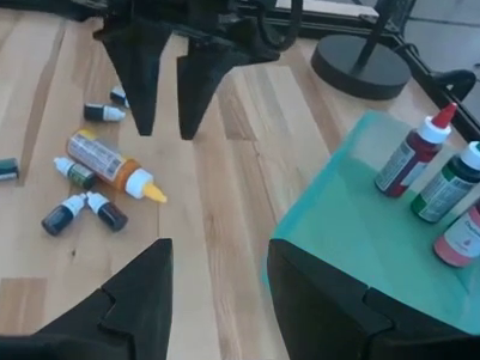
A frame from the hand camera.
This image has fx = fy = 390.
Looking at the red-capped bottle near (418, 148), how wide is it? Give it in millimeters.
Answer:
34 mm
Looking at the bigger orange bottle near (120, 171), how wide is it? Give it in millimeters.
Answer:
28 mm
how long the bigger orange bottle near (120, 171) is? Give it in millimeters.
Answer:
119 mm
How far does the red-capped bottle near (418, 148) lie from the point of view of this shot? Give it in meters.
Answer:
0.400 m
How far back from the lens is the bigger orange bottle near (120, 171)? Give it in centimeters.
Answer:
37.7 cm
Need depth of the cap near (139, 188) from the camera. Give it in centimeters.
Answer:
37.6 cm
